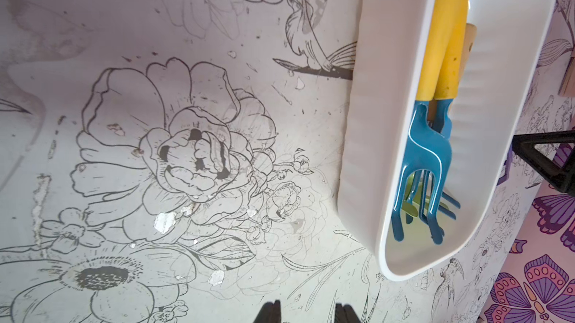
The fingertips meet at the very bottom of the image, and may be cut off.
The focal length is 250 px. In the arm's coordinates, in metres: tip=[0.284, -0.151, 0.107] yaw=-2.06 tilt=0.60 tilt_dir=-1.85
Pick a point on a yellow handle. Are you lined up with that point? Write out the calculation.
Yellow handle: at (443, 11)
Going straight down, the gripper lands at: (231, 213)
Error right in the image: about 0.130 m
Error up in the image: about 0.120 m
Image right, in the arm's axes = (cos(yaw), sin(yaw)) = (cos(-2.06), sin(-2.06)) = (-0.470, -0.883)
Image up, in the arm's axes = (-sin(yaw), cos(yaw)) = (0.883, -0.470)
Move = error right * image right + error up * image up = 0.130 * (-0.470, -0.883) + 0.120 * (0.883, -0.470) = (0.045, -0.171) m
Goal = tip + move = (0.284, -0.151) + (0.045, -0.171) = (0.329, -0.322) m
Length of the move = sqrt(0.045^2 + (-0.171)^2) = 0.177 m
Lined up (within 0.02 m)? 0.177 >= 0.02, so no
